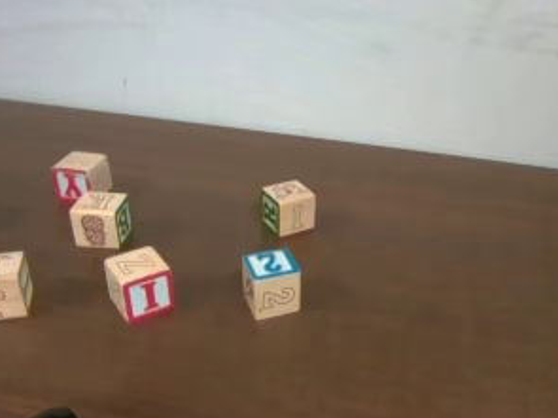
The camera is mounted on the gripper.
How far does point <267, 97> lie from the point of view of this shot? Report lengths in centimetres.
Roughly 64.8 cm from the viewpoint.
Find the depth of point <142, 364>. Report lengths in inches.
About 14.2 in.
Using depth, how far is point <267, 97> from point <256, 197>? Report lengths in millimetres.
Close to 154 mm.
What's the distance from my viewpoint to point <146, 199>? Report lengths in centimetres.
53.1 cm from the camera.
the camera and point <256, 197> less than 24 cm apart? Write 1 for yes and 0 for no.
0
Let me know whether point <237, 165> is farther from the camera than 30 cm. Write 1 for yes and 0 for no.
1
